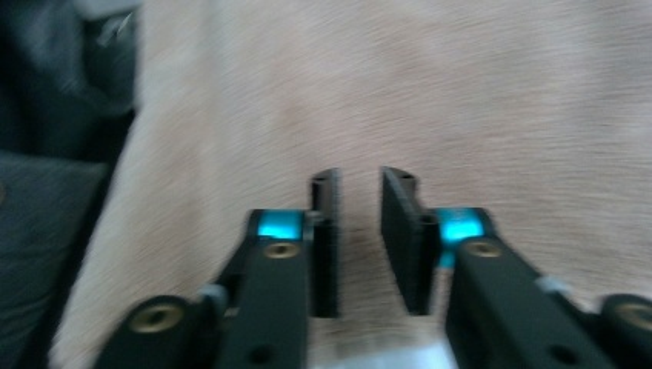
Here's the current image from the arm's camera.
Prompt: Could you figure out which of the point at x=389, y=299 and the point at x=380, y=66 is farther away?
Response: point at x=380, y=66

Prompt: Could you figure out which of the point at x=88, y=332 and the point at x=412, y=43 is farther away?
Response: point at x=412, y=43

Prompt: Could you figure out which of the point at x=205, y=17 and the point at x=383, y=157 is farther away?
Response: point at x=205, y=17

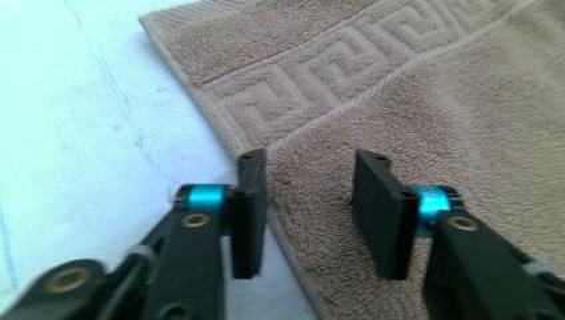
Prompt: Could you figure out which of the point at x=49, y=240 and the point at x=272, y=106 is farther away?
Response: point at x=272, y=106

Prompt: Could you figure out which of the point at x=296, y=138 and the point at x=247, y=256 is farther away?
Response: point at x=296, y=138

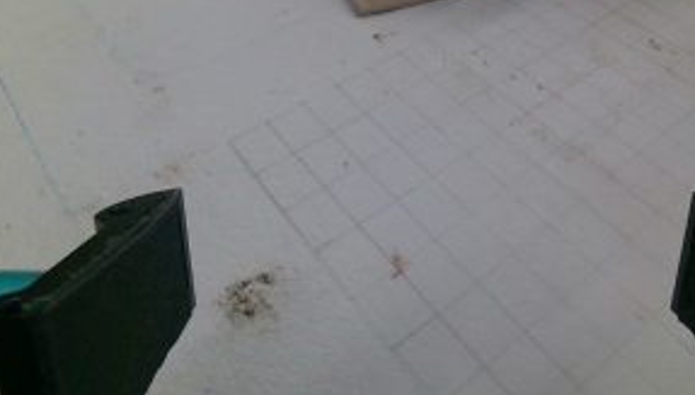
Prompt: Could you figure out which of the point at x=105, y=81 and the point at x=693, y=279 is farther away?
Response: point at x=105, y=81

